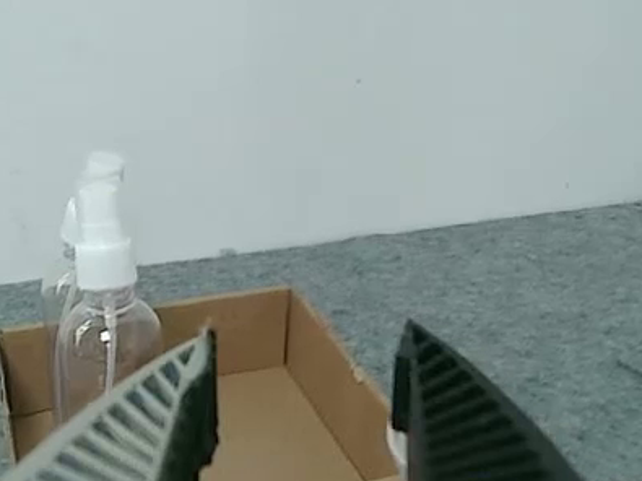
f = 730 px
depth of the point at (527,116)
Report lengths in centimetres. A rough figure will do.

67

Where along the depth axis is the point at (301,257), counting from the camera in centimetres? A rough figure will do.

63

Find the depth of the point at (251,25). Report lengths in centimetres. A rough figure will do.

54

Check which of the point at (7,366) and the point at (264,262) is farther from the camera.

point at (264,262)

